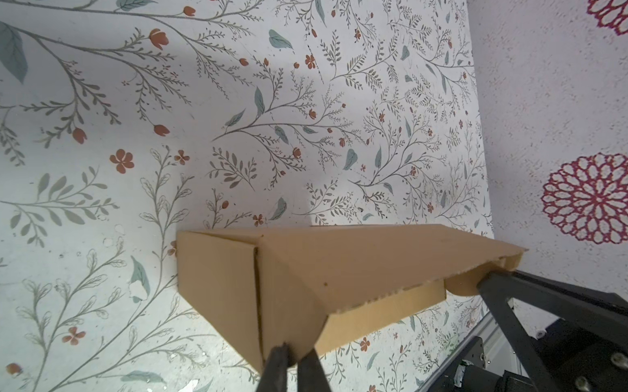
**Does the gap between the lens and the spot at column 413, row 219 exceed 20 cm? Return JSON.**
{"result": true}

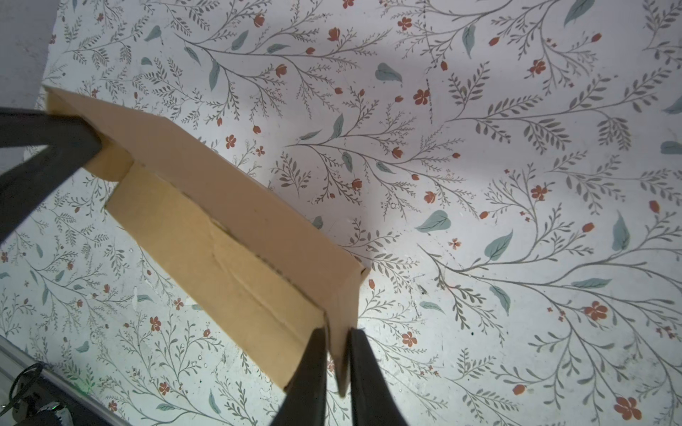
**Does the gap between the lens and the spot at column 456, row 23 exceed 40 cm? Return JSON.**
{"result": false}

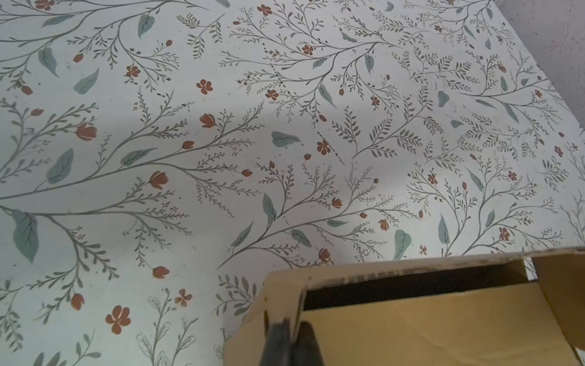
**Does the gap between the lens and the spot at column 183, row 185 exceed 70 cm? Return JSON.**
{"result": false}

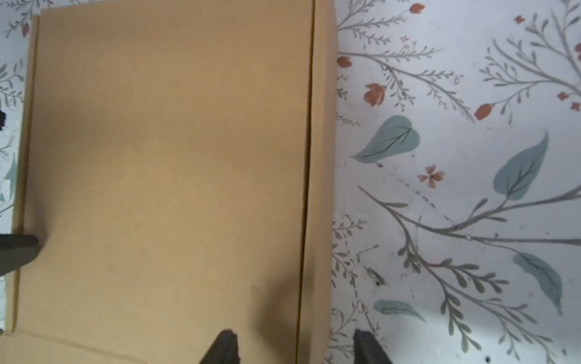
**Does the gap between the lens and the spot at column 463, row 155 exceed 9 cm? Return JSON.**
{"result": true}

